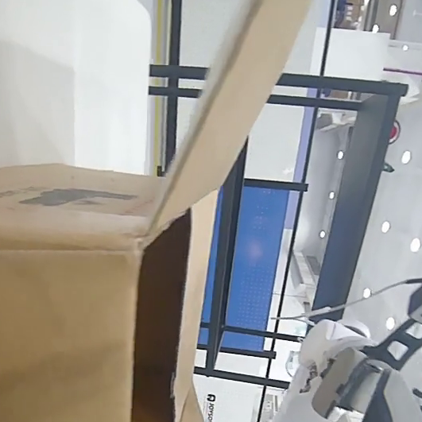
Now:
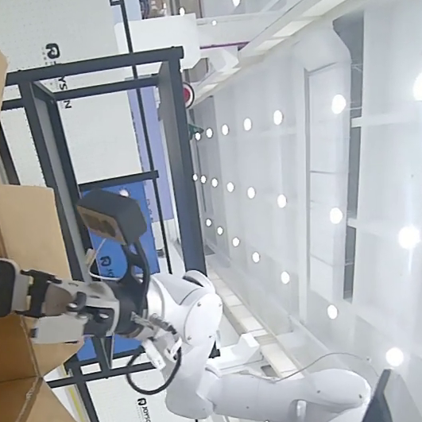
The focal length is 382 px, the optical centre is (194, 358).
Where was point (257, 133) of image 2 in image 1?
[413, 169]
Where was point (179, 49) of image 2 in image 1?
[403, 87]
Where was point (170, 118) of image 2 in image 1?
[364, 148]
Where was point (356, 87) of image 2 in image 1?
out of view
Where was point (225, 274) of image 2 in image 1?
hidden
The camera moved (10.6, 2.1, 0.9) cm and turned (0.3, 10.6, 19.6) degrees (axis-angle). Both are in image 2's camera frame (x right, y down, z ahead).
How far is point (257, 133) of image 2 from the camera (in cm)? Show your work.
In image 1: (413, 169)
Lens distortion: too large to triangulate
Depth: about 738.4 cm
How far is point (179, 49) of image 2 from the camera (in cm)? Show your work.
In image 1: (403, 87)
Lens distortion: too large to triangulate
Depth: about 78.0 cm
